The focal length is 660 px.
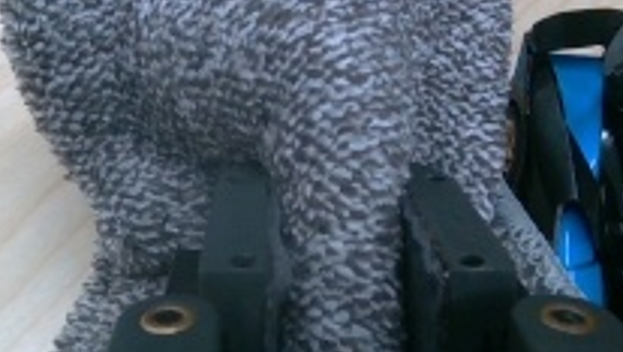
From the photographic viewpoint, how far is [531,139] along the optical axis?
0.152 meters

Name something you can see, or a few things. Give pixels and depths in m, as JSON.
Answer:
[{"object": "cloth", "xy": [263, 10], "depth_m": 0.088}]

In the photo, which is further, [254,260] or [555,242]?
[555,242]

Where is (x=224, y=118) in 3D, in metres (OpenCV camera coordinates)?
(-0.012, -0.008, 0.090)

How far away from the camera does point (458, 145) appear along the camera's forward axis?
3.88 inches

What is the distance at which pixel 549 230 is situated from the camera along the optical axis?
0.465ft

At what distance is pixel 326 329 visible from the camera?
0.079 meters

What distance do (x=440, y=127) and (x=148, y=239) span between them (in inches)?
1.81

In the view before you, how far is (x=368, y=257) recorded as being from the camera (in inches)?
3.24

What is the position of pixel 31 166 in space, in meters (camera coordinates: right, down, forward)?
(-0.067, -0.002, 0.152)

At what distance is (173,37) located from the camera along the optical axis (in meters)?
0.090

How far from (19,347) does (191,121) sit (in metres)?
0.074

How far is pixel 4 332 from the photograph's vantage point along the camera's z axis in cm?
13.3

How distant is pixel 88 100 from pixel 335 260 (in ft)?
0.144

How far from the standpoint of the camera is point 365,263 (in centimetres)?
8.2

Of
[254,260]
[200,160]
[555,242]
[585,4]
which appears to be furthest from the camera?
[585,4]
